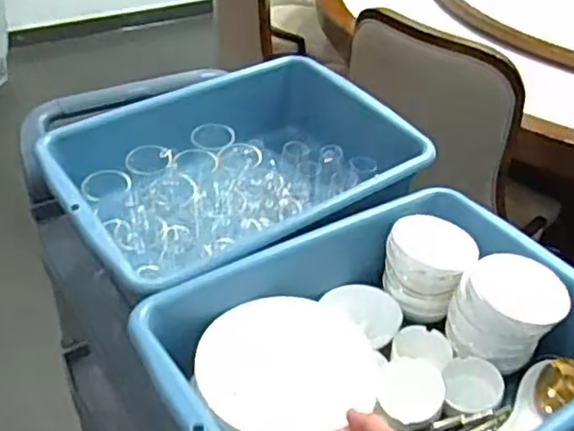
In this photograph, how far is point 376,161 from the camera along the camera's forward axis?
1040 mm

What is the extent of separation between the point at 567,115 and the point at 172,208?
4.274 feet

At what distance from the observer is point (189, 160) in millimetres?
1069

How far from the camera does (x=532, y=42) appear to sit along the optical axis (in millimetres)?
2173

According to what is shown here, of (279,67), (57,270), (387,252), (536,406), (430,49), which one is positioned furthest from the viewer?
(430,49)

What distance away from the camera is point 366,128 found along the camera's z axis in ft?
3.513

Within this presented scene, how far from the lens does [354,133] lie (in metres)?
1.094

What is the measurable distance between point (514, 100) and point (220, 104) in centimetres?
58.8

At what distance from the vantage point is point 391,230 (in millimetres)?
880

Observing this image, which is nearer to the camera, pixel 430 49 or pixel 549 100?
pixel 430 49

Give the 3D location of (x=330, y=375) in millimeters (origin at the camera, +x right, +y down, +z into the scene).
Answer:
(50, 183, 752)

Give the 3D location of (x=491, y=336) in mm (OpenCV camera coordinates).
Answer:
(246, 145, 785)

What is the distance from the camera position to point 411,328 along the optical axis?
87.3 cm

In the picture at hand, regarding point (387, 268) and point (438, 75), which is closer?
point (387, 268)

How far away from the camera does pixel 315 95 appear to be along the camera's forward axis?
3.720ft

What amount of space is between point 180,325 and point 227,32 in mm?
1499

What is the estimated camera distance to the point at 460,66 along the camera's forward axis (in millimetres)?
1345

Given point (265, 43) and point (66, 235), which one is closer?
point (66, 235)

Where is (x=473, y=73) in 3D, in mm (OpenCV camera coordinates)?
(380, -289, 1328)

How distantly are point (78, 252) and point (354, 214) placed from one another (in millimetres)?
419

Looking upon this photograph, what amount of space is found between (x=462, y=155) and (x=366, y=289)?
614 millimetres

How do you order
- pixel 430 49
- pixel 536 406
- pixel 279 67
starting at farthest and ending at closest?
pixel 430 49 > pixel 279 67 > pixel 536 406

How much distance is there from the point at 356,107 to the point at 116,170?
1.298 ft
